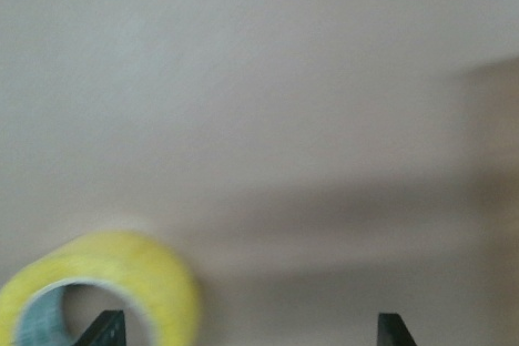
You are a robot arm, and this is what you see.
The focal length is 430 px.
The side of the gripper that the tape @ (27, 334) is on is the left.
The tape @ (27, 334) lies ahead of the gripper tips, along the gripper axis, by 0.07 metres.
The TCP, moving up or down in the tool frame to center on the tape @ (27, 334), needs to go 0.04 metres down.
